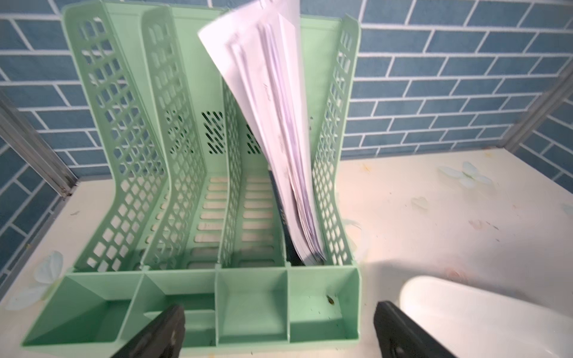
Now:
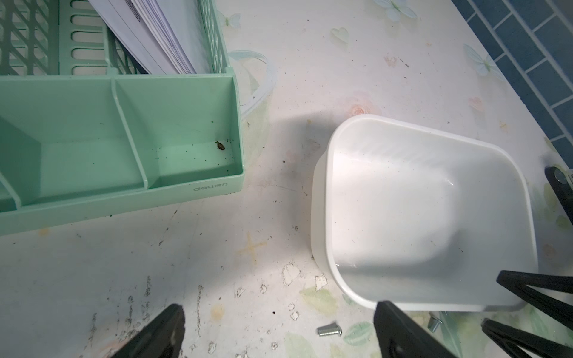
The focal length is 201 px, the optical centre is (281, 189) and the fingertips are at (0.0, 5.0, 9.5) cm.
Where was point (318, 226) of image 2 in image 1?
out of view
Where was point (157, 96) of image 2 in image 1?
[305, 275]
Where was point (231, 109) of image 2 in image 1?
[348, 283]
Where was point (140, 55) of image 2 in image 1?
[297, 247]
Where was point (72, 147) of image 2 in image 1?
[243, 297]
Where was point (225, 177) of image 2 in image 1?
[345, 341]
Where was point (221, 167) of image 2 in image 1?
[332, 320]
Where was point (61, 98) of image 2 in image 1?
[257, 276]
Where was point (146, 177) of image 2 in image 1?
[289, 333]
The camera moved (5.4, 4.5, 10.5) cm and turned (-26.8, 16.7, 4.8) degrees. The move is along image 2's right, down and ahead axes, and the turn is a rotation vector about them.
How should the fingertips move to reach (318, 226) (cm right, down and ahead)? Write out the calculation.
Same point in image 1: out of view, so can't triangulate
Depth ≈ 19.7 cm
Right of the camera ≈ 3.6 cm
Down from the camera ≈ 3.4 cm
Offset = (right, down, depth) − fingertips = (3.6, 3.4, 19.7) − (0.0, 5.0, 9.5) = (3.6, -1.6, 10.2) cm
Would the fingertips close on that exact spot? no
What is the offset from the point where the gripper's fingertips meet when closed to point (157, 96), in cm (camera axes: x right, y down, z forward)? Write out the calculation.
Same point in image 1: (305, 275)
Lens distortion: small
Without the rotation = (305, 275) rotated by (26.8, -16.7, -4.8) degrees = (248, 176)
Shift in x = 248 − 157 = 91 px
Pixels from centre = 248 − 281 = -33 px
Depth = (focal length × move right − pixels from centre × move ahead) ÷ shift = (201 × 5.4 − (-33) × 10.5) ÷ 91 = (1085.4 − (-346.5)) ÷ 91 = 1431.9 ÷ 91 = 15.7 cm
Right of the camera ≈ -9.6 cm
Down from the camera ≈ -6.9 cm
Offset = (right, down, depth) − fingertips = (-9.6, -6.9, 15.7) − (0.0, 5.0, 9.5) = (-9.6, -11.9, 6.2) cm
Would the fingertips close on that exact spot? no
